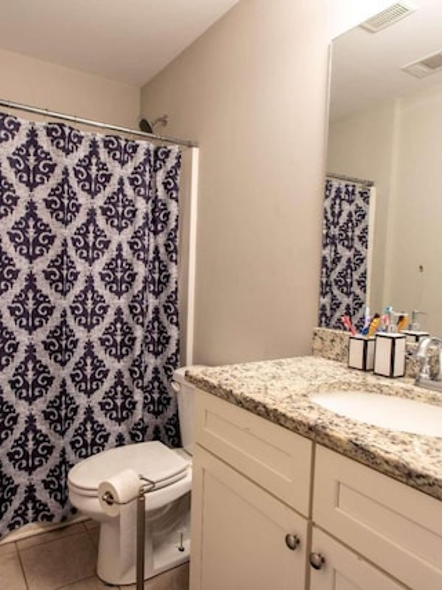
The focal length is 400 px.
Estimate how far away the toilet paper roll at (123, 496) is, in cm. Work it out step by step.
Endpoints: (99, 504), (142, 481)
True size ≈ 14.2 cm
Size in the image = √((142 − 99)² + (504 − 481)²) = 49 px
Depth = focal length × true size / size in the image = 400 × 14.2 / 49 = 115.9 cm
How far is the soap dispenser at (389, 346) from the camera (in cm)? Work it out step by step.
Endpoints: (399, 316), (397, 378)
True size ≈ 18.1 cm
Size in the image = √((399 − 397)² + (378 − 316)²) = 62 px
Depth = focal length × true size / size in the image = 400 × 18.1 / 62 = 116.8 cm
